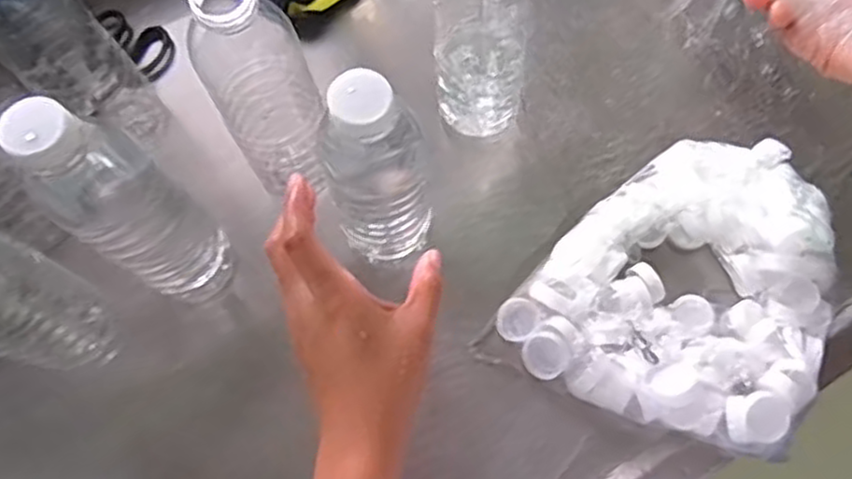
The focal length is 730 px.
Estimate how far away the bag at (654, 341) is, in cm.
52.4
